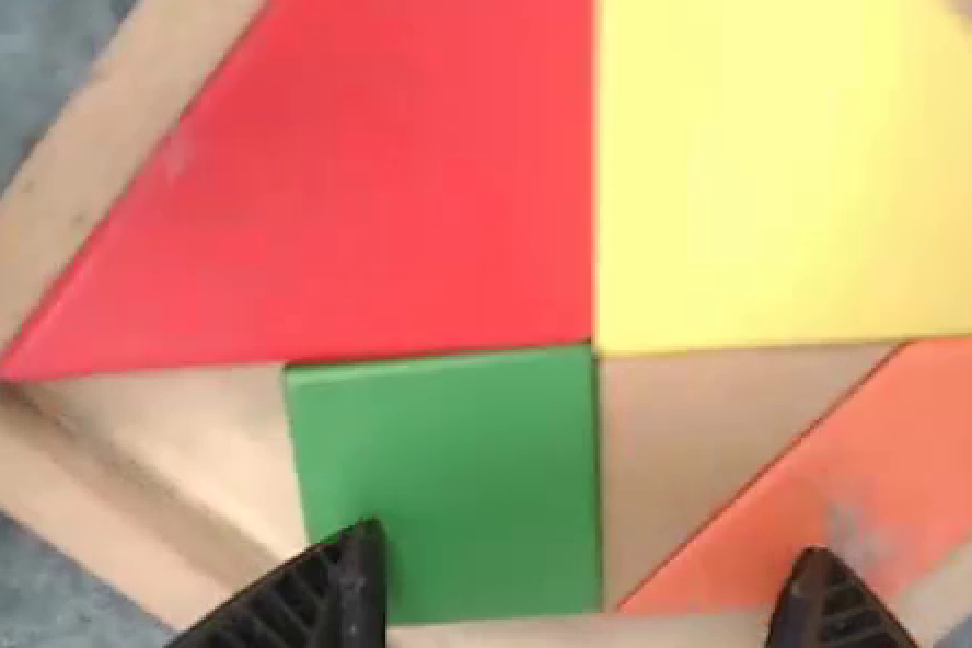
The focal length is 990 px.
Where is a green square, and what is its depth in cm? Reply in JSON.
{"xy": [454, 482], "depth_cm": 12.8}
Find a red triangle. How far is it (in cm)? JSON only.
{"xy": [353, 182], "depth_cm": 11.2}
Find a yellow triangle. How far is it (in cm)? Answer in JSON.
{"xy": [815, 143], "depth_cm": 11.0}
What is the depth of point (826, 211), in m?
0.11
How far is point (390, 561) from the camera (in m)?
0.13
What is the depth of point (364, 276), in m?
0.12
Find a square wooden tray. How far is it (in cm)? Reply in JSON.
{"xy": [158, 537], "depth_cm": 12.8}
